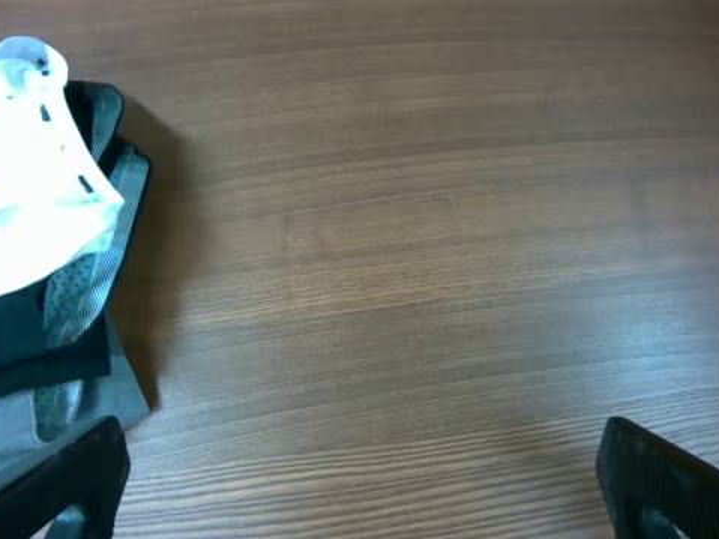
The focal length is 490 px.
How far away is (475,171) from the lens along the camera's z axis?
0.506m

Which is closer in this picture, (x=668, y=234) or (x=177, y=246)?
(x=177, y=246)

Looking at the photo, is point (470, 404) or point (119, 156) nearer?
point (119, 156)

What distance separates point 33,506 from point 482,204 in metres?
0.472

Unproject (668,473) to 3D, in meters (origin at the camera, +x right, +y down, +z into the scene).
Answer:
(0.048, 0.031, 0.073)

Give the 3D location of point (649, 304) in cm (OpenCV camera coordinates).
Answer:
(29.2, 3.5, 48.4)

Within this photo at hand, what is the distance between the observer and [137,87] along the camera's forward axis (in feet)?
1.645

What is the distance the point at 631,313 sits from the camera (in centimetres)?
48.0

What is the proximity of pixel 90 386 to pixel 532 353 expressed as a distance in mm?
386

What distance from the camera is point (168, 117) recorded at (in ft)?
1.626

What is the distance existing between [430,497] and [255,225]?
296 mm

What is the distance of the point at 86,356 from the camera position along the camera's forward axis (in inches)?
14.20

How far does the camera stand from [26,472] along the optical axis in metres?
0.071

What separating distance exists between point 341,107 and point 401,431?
0.330 meters

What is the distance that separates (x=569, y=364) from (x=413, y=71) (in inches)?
13.59

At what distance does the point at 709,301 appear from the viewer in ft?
1.605

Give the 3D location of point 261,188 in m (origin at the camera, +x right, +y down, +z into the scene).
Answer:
(-0.096, -0.080, 0.484)

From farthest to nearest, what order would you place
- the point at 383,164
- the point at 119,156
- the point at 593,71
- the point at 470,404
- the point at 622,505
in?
the point at 593,71, the point at 383,164, the point at 470,404, the point at 119,156, the point at 622,505

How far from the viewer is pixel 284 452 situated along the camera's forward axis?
1.395 ft

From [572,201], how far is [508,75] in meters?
0.159

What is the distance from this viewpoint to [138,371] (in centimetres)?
43.3

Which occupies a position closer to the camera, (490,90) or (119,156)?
(119,156)

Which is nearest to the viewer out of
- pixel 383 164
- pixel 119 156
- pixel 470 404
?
pixel 119 156
